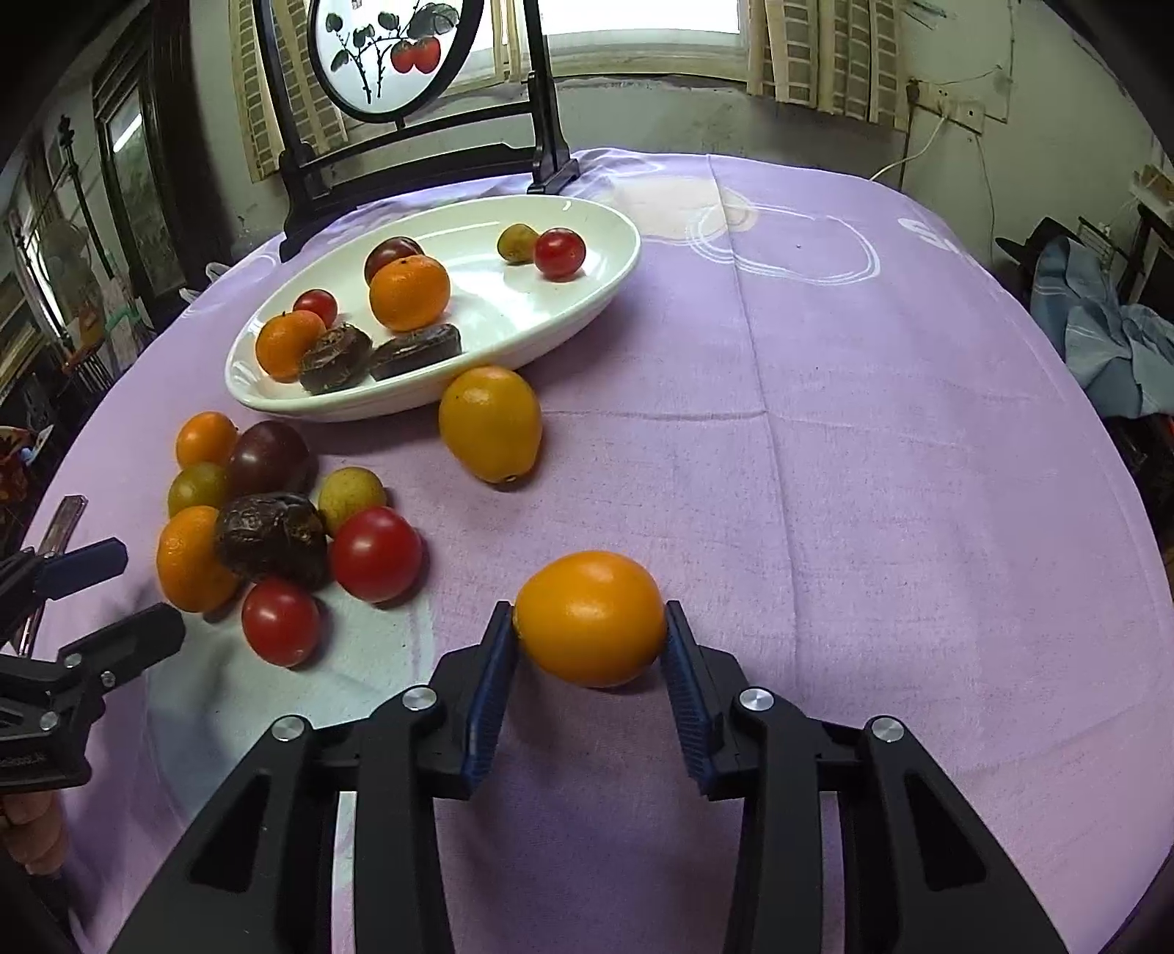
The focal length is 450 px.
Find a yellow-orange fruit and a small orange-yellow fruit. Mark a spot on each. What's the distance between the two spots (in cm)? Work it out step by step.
Yellow-orange fruit: pixel (490, 423), depth ≈ 14.6 cm
Small orange-yellow fruit: pixel (591, 617), depth ≈ 9.9 cm
Gap across the image ≈ 6.1 cm
Depth gap = 14.6 - 9.9 = 4.7 cm
Total distance = sqrt(gap across the image^2 + depth gap^2) = sqrt(6.1^2 + 4.7^2) = 7.7 cm
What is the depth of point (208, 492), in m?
0.14
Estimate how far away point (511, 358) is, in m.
0.17
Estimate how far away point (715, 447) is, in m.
0.17
